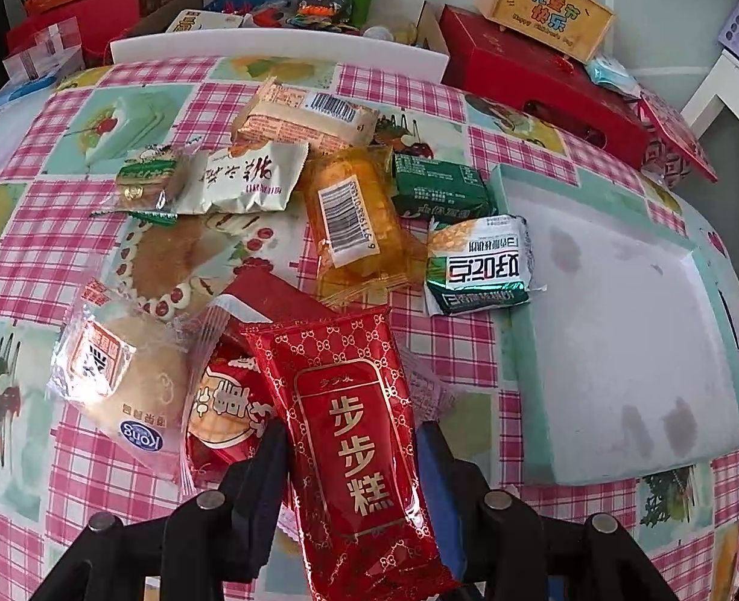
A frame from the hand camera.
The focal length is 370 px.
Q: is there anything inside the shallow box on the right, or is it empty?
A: it's empty
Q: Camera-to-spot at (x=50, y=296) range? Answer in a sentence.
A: Measured from the camera, the spot at (x=50, y=296) is 172 mm away.
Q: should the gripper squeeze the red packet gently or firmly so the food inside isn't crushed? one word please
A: gently
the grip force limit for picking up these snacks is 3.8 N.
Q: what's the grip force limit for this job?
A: the grip force limit is 3.8 N.
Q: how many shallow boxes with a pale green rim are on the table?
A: just one
